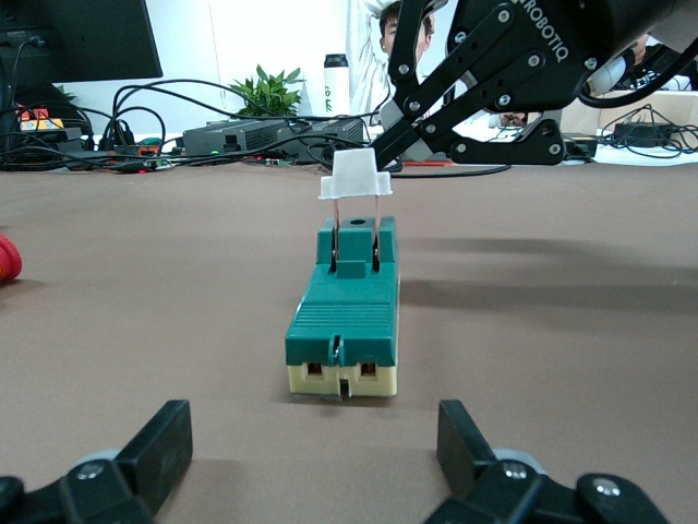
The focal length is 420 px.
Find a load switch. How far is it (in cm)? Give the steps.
Pixel: (344, 317)
Endpoints: (340, 396), (346, 150)
Span in pixels = √((346 - 340)² + (396 - 150)²) = 246 px
Real span ≈ 10.9 cm
Depth = focal length × real span / span in pixels = 420 × 10.9 / 246 = 18.6 cm
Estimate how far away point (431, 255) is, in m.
0.315
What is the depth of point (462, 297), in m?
0.252
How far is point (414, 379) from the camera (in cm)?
18.4
